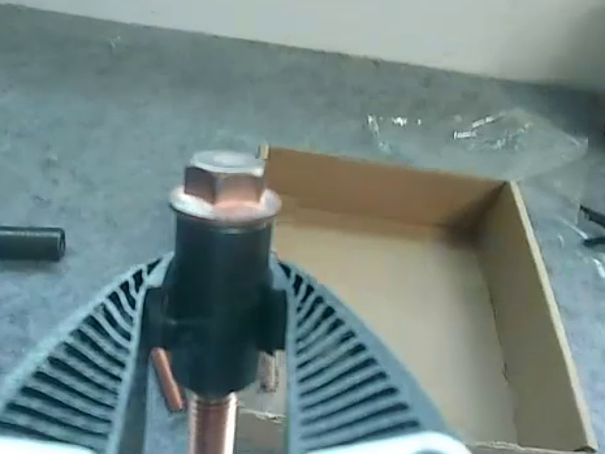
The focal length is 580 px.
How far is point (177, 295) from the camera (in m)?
0.115
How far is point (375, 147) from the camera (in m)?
0.427
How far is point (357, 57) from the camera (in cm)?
50.7
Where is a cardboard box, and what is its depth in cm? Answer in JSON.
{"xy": [430, 253], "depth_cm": 36.0}
